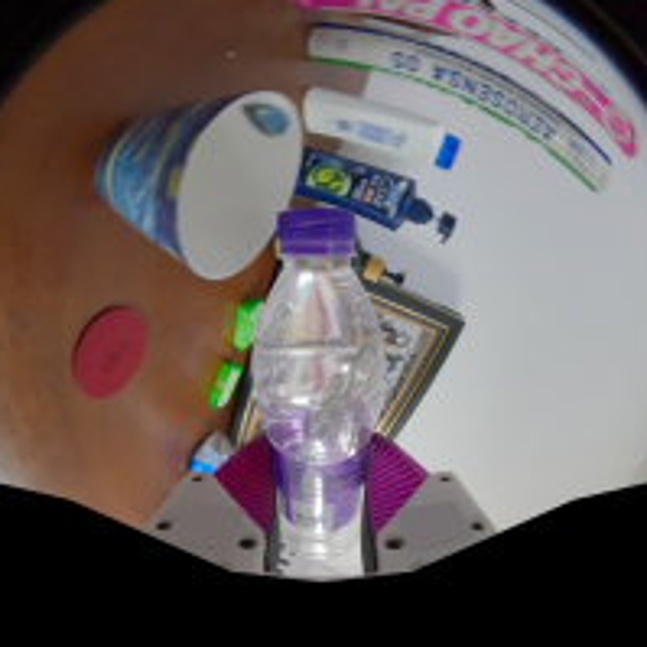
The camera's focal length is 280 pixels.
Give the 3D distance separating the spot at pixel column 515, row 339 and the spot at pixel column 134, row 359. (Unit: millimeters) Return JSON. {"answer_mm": 644}
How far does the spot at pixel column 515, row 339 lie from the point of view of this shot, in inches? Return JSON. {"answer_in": 19.6}
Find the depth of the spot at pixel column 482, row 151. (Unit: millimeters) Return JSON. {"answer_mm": 405}
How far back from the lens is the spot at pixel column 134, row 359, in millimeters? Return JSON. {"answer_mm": 228}
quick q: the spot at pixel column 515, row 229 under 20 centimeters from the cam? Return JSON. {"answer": false}
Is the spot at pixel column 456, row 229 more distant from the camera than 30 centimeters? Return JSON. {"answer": true}
